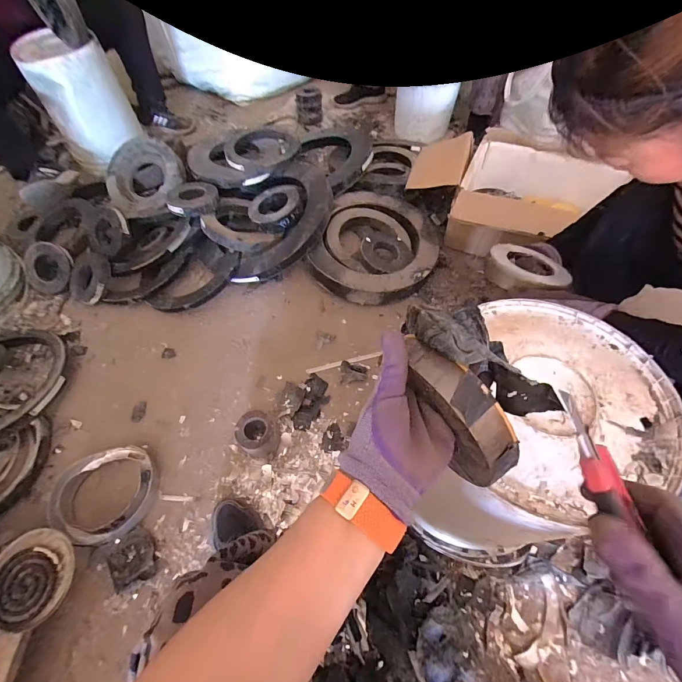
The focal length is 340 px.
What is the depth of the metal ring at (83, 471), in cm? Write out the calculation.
Endpoints: (48, 496), (155, 495)
Actual size ≈ 22.8 cm
Size in pixels = sqrt((155 - 48)^2 + (496 - 495)^2) = 107 px
Depth = focal length * actual size / size in pixels = 340 * 22.8 / 107 = 72.4 cm
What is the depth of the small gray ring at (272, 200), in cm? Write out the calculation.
Endpoints: (247, 215), (301, 195)
Actual size ≈ 17.1 cm
Size in pixels = sqrt((301 - 247)^2 + (215 - 195)^2) = 58 px
Depth = focal length * actual size / size in pixels = 340 * 17.1 / 58 = 100.2 cm
